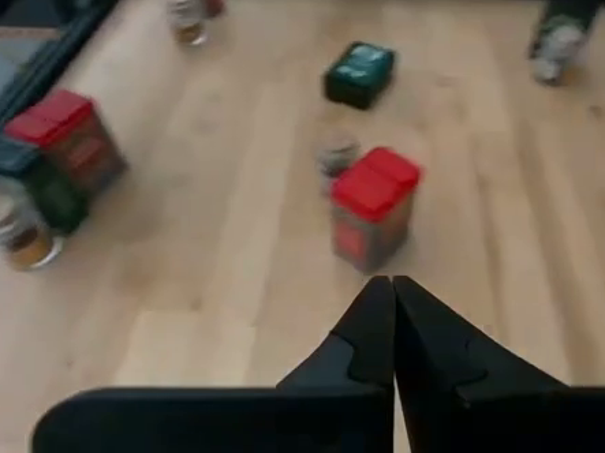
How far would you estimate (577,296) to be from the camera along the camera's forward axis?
0.34 m

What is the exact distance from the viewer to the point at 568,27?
1.528 feet

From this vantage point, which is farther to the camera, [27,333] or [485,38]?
[485,38]

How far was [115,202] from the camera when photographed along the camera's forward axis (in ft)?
1.43

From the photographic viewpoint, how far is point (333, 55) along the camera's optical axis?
56.3 cm

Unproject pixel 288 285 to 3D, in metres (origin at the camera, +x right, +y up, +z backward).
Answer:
(-0.010, -0.049, -0.367)

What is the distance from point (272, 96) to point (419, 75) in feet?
0.59

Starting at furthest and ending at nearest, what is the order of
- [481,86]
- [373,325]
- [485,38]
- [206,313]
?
[485,38] > [481,86] > [206,313] > [373,325]

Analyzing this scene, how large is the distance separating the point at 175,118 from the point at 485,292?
372 mm

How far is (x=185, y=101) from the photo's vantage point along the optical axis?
523mm

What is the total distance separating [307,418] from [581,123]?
539 mm

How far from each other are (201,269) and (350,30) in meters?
0.40

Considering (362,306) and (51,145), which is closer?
(362,306)

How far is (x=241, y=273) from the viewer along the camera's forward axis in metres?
0.38

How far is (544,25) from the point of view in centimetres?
49.8

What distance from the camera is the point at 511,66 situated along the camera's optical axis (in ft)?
1.73

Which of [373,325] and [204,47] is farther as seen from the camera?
[204,47]

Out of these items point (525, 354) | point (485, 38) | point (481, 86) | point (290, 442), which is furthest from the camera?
point (485, 38)

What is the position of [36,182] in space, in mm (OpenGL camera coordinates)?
(-209, 35, -369)

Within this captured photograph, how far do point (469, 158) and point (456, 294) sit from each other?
159mm

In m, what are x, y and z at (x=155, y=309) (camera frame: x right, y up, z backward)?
(-0.116, -0.066, -0.364)

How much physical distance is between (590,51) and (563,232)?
0.32 metres

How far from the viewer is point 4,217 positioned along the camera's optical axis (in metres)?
0.36
